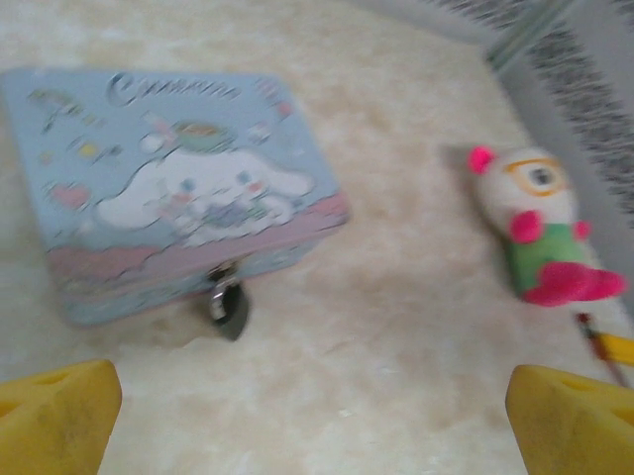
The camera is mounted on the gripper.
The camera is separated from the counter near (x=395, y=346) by 33 cm.
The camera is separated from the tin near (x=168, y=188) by 21 cm.
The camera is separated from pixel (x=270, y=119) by 27 cm.
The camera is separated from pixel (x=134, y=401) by 22 cm.
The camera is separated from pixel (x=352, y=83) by 47 cm.
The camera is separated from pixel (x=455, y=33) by 68 cm.
